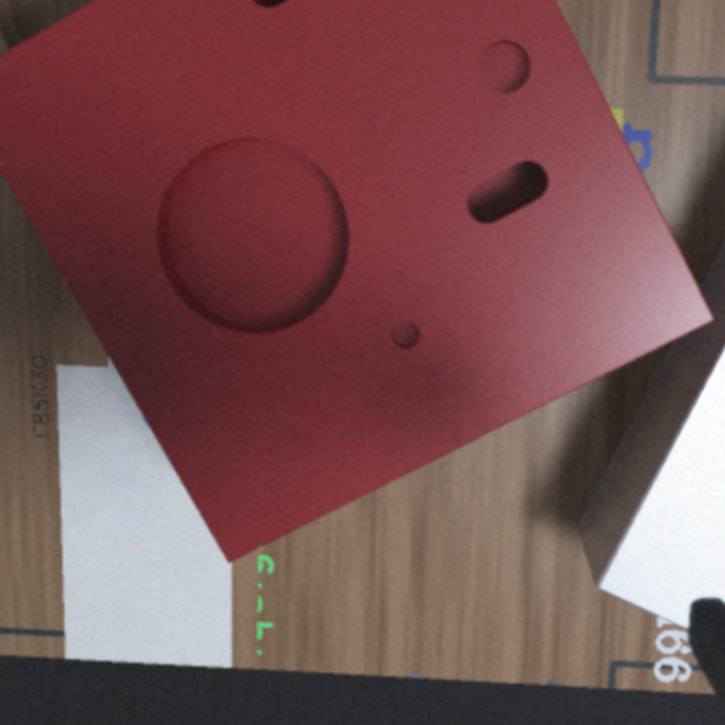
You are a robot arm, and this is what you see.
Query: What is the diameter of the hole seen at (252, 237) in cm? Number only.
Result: 5
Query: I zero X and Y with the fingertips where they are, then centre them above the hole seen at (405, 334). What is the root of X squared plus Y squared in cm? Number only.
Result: 3
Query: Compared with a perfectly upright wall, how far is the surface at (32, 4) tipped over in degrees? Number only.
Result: 90
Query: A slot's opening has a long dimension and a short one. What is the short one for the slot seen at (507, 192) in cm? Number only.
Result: 1
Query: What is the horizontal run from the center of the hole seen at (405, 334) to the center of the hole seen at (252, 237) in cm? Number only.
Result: 4
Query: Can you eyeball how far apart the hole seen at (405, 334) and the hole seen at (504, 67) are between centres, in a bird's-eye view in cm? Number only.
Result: 6
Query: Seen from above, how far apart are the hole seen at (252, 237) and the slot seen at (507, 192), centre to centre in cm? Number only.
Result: 6
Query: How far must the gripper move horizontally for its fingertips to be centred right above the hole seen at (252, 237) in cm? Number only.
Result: 6
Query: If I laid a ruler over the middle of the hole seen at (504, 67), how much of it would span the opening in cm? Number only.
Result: 1
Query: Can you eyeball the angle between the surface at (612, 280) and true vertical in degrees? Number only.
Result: 90
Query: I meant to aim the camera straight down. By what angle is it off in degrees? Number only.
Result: 12
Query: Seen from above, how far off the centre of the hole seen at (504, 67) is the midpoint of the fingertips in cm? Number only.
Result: 10
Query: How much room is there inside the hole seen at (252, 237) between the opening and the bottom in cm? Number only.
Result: 1
